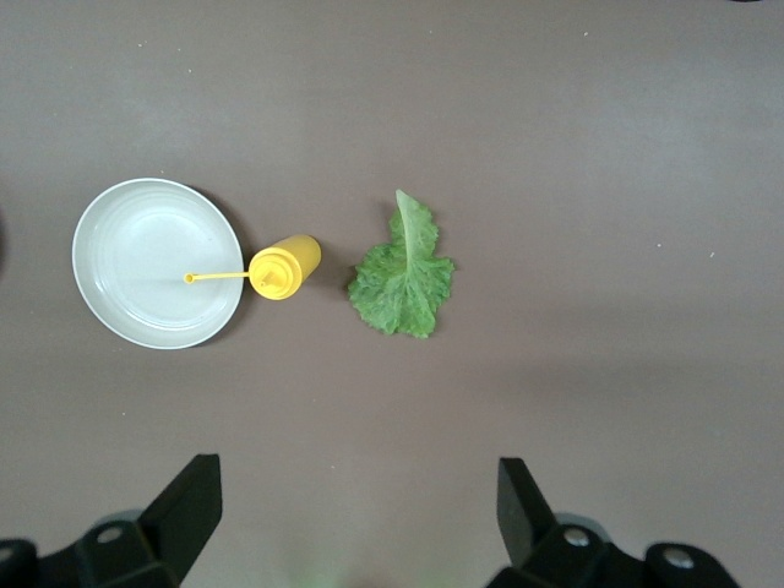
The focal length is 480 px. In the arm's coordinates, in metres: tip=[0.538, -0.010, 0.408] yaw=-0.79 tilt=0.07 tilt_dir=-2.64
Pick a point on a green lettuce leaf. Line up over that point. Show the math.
Green lettuce leaf: pixel (402, 276)
Going straight down, the gripper lands at: (388, 285)
Error right in the image ≈ 0.016 m
Error up in the image ≈ 0.010 m
Image right, in the arm's axes = (cos(yaw), sin(yaw)) = (cos(-0.79), sin(-0.79)) = (0.704, -0.710)
Image up, in the arm's axes = (-sin(yaw), cos(yaw)) = (0.710, 0.704)
Move = error right · image right + error up · image up = 0.016 · (0.704, -0.710) + 0.010 · (0.710, 0.704) = (0.018, -0.004) m
Goal = tip + move = (0.538, -0.010) + (0.018, -0.004) = (0.556, -0.014) m
Distance to move = √(0.018² + (-0.004)²) = 0.018 m
Already lined up (within 0.02 m)? 0.018 < 0.02, so yes
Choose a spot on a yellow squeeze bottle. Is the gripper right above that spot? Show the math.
Yellow squeeze bottle: pixel (283, 266)
Going straight down, the gripper lands at: (388, 285)
Error right in the image ≈ -0.088 m
Error up in the image ≈ 0.039 m
Image right, in the arm's axes = (cos(yaw), sin(yaw)) = (cos(-0.79), sin(-0.79)) = (0.704, -0.710)
Image up, in the arm's axes = (-sin(yaw), cos(yaw)) = (0.710, 0.704)
Move = error right · image right + error up · image up = -0.088 · (0.704, -0.710) + 0.039 · (0.710, 0.704) = (-0.034, 0.090) m
Goal = tip + move = (0.538, -0.010) + (-0.034, 0.090) = (0.504, 0.080) m
Distance to move = √((-0.034)² + 0.090²) = 0.096 m
Lined up (within 0.02 m)? 0.096 ≥ 0.02, so no
